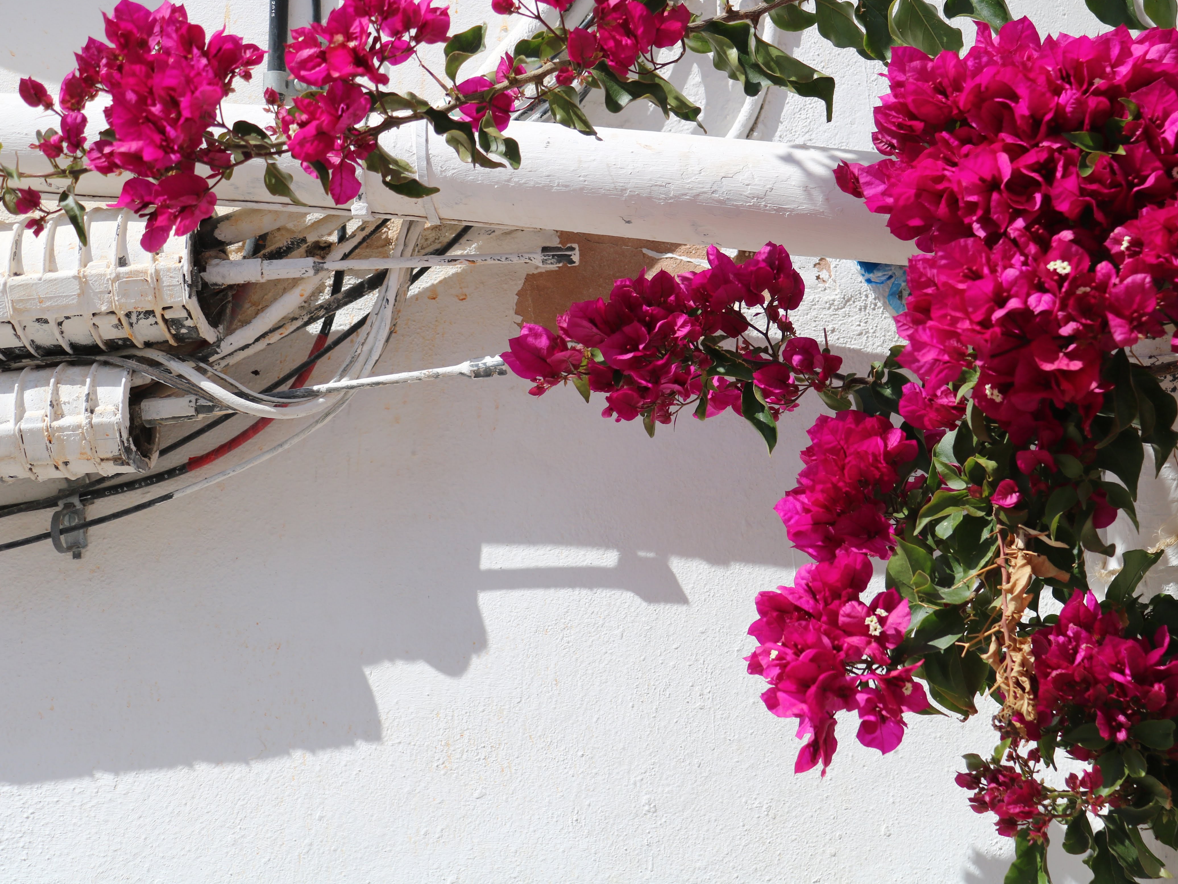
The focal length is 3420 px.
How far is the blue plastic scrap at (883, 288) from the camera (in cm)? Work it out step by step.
Endpoints: (894, 264), (894, 316)
Real size ≈ 5.1 cm
Size in pixels = 316 - 264 = 52 px
Depth = focal length · real size / size in pixels = 3420 · 5.1 / 52 = 335.4 cm
